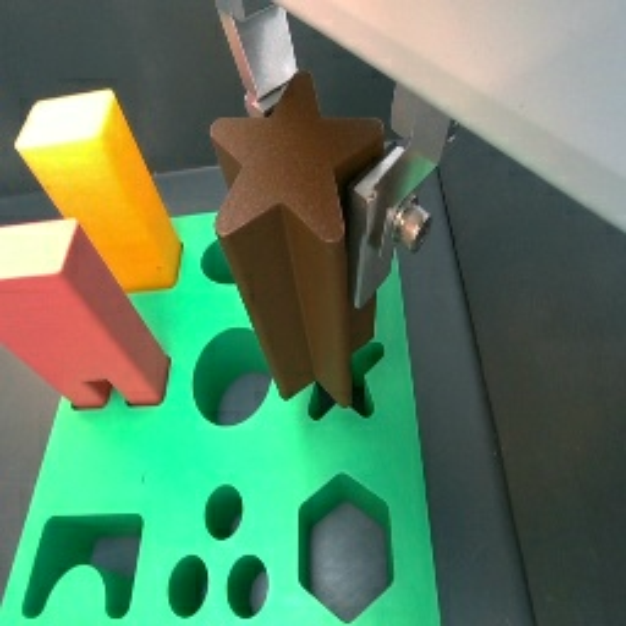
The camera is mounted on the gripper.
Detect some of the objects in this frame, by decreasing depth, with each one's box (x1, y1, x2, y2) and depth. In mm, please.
1. green shape sorting board: [0, 215, 440, 626], 213 mm
2. yellow block: [15, 90, 181, 291], 203 mm
3. red block: [0, 220, 169, 408], 180 mm

